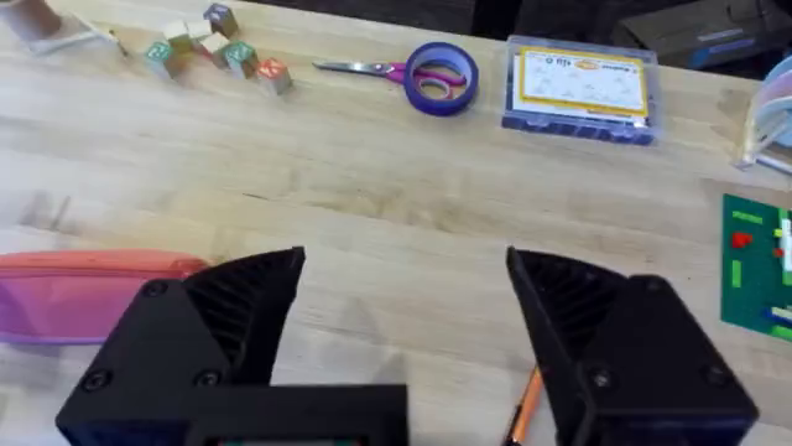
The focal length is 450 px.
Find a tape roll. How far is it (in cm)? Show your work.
Pixel: (438, 53)
Edges: (405, 74), (477, 84)
Size in the image = √((477 − 405)² + (84 − 74)²) = 73 px
True size ≈ 9.4 cm
Depth = focal length × true size / size in the image = 450 × 9.4 / 73 = 57.9 cm
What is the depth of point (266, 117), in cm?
59.2
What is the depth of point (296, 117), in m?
0.592
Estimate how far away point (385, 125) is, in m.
0.587
